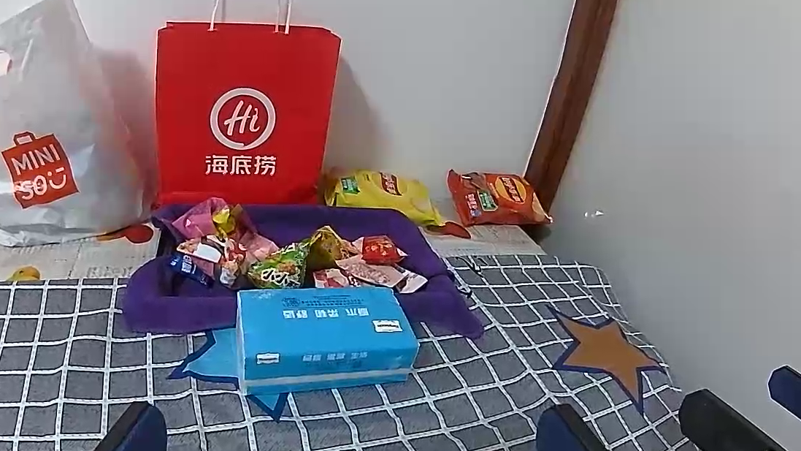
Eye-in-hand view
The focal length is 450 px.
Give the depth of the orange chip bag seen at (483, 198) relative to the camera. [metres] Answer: It's 0.759 m away.
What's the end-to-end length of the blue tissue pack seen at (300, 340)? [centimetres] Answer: Roughly 15.7 cm at its longest.
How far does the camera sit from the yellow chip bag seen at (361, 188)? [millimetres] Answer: About 679 mm from the camera.
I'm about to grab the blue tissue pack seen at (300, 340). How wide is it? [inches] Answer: I'd estimate 3.7 in.
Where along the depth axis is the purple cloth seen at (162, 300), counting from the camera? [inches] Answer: 16.2 in from the camera.
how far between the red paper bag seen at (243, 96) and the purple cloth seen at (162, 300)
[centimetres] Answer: ~28.0 cm
